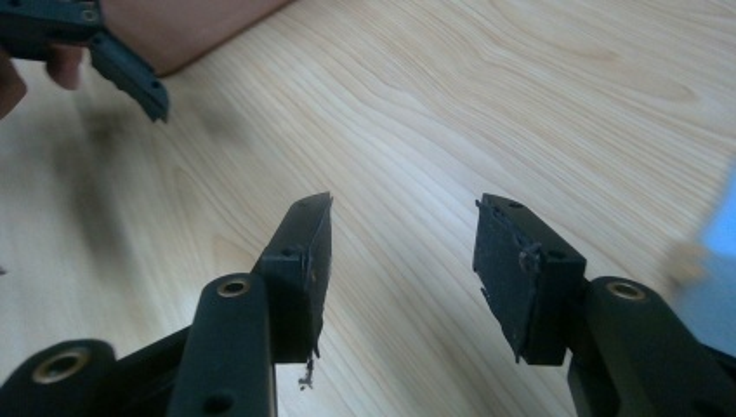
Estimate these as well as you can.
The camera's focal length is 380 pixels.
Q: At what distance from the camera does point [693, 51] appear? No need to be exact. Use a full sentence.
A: The camera is separated from point [693, 51] by 8in.
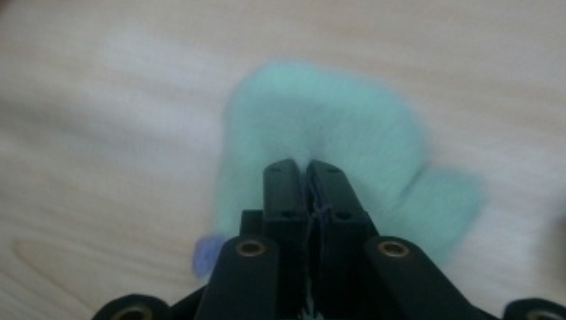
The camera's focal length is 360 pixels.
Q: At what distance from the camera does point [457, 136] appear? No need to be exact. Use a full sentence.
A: The camera is separated from point [457, 136] by 6in.
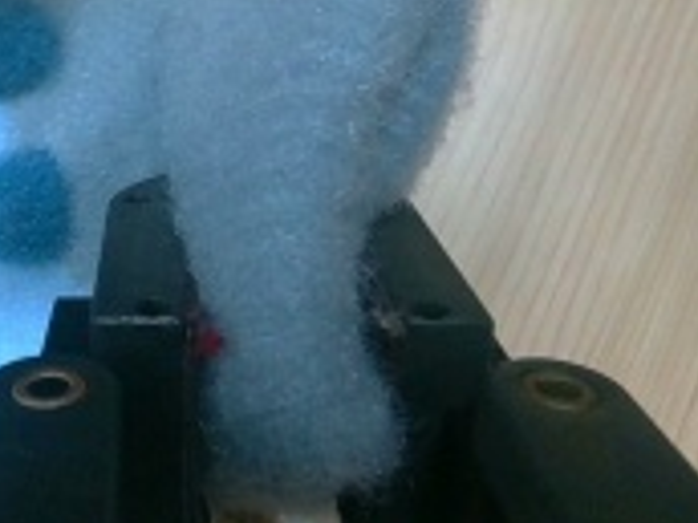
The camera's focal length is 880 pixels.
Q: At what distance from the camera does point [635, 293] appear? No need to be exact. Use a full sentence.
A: The camera is separated from point [635, 293] by 10in.
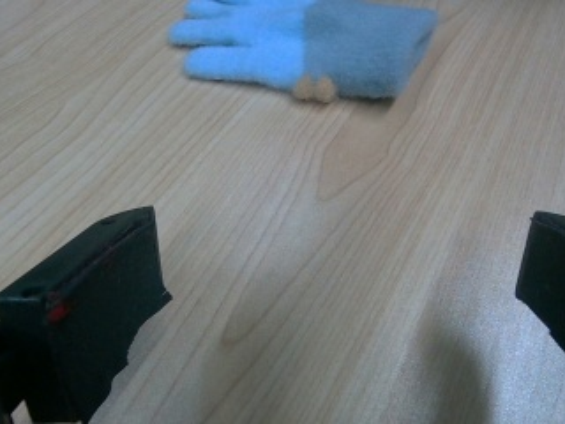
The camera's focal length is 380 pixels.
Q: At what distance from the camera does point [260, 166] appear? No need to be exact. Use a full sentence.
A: The camera is separated from point [260, 166] by 6in.
